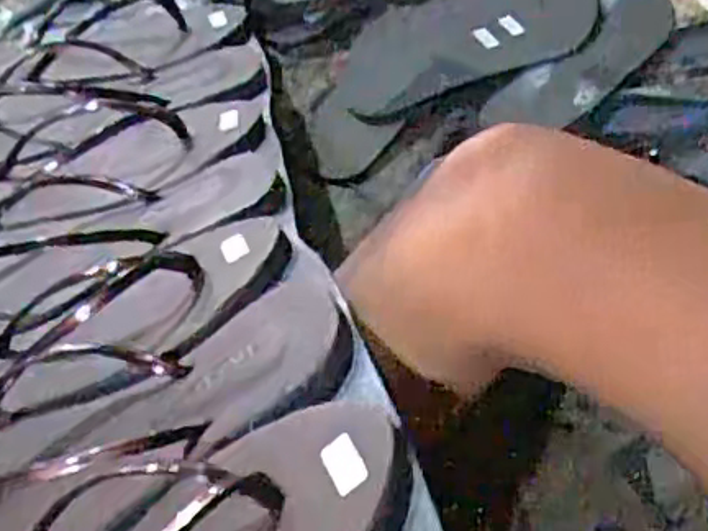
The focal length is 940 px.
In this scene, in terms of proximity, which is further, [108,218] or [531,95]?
[531,95]

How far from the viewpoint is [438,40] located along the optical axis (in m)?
0.761

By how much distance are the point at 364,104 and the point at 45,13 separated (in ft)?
0.936

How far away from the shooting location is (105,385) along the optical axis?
0.449m

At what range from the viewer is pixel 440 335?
0.414 metres

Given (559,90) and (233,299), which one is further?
(559,90)

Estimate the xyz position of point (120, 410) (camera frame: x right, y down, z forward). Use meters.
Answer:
(-0.103, 0.065, 0.431)

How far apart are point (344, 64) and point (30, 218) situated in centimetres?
28.3

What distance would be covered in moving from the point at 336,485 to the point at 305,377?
0.060 m

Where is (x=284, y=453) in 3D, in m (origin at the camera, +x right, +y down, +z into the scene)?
(-0.027, 0.073, 0.370)

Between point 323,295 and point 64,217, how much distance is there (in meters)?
0.227

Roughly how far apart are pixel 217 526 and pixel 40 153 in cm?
38.4

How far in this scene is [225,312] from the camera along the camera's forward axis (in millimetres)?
451

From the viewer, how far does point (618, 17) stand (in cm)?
78.6

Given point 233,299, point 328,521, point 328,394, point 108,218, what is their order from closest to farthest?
point 328,521 → point 328,394 → point 233,299 → point 108,218

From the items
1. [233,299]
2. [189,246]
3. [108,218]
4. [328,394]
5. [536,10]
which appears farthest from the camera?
[536,10]

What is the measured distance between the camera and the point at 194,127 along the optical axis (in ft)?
2.109

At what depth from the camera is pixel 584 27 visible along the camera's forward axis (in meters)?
0.784

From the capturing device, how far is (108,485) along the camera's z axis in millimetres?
391

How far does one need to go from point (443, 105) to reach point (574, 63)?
138 millimetres

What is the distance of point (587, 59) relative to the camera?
759mm

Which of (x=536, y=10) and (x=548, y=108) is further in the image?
(x=536, y=10)

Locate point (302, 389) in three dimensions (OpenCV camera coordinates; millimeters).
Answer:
(-21, 51, 392)
